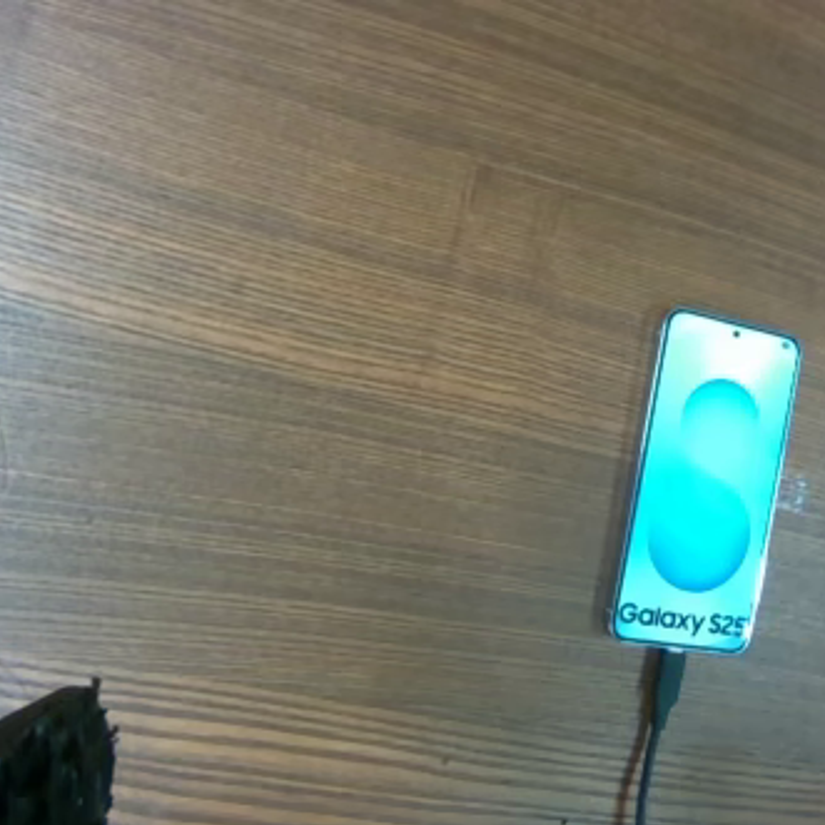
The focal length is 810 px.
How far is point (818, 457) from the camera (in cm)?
38.4
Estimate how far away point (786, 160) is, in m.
0.37
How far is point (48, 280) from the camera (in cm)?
28.2
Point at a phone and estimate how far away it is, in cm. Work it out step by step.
Location: (691, 572)
Opposite edges: (677, 647), (737, 321)
Apparent size = √((737 - 677)² + (647 - 321)²) = 331 px
Physical size ≈ 14.6 cm
Depth = focal length × physical size / apparent size = 810 × 14.6 / 331 = 35.7 cm
